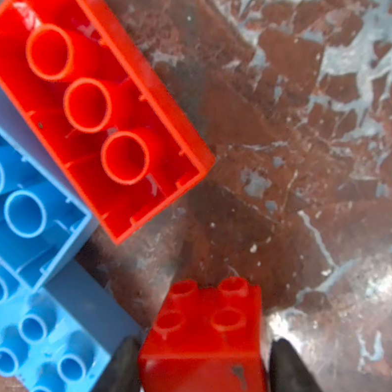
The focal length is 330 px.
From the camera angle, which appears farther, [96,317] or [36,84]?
[96,317]

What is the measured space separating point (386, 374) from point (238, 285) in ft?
0.181

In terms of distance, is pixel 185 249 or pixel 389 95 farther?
pixel 185 249

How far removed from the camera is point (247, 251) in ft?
0.365

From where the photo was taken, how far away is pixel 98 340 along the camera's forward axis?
10.9cm

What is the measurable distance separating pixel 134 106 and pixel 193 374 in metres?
0.066

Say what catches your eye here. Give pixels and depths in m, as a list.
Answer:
- studded blue brick (36, 346): 0.111 m
- small red brick (204, 376): 0.086 m
- long red brick (93, 98): 0.089 m

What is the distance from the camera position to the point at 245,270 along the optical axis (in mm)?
113

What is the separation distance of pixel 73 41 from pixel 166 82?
0.030 metres

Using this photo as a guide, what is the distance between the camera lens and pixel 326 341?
11.4 centimetres

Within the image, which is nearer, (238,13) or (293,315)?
(238,13)

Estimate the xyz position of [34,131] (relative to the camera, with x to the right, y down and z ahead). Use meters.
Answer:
(-0.043, -0.016, 0.088)

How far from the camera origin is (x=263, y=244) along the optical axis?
110mm

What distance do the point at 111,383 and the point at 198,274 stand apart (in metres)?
0.045

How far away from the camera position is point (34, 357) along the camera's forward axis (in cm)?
11.2

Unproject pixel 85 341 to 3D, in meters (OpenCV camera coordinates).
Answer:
(-0.034, 0.041, 0.108)

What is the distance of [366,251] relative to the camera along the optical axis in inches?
4.10

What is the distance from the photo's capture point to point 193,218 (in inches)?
4.41
